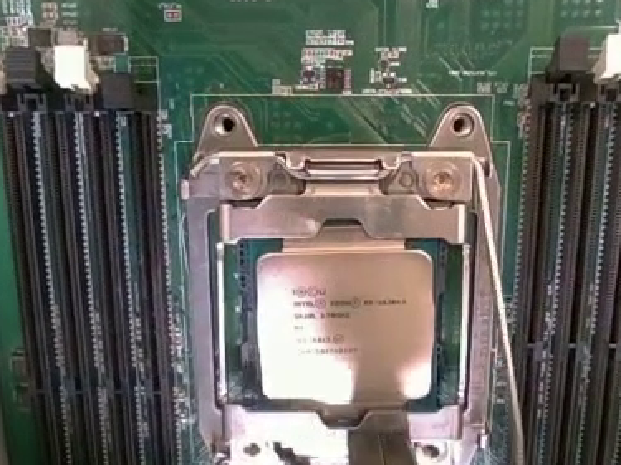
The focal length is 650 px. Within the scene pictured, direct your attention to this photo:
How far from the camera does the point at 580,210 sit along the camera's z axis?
15.4cm

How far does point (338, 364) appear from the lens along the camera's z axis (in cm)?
15.9

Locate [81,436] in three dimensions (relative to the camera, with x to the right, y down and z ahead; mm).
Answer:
(-61, 54, 172)

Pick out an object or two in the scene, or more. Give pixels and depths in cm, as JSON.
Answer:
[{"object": "thin lever rod", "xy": [505, 335], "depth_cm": 16.0}, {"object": "cpu cover", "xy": [332, 182], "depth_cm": 15.3}]

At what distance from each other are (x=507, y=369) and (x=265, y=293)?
2.52 inches

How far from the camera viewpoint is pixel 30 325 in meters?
0.165

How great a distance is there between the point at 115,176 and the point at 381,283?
0.224 feet

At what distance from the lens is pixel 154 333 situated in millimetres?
166

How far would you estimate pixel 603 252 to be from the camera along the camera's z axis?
0.155 meters

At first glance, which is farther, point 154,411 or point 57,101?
point 154,411

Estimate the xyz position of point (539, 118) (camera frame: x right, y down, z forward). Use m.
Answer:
(0.053, -0.026, 0.150)

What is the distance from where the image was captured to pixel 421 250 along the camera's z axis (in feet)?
0.501

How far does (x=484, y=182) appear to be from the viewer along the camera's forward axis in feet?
0.501

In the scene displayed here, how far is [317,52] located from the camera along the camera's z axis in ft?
0.502

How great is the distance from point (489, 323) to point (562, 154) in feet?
0.144

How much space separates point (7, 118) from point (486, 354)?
128mm
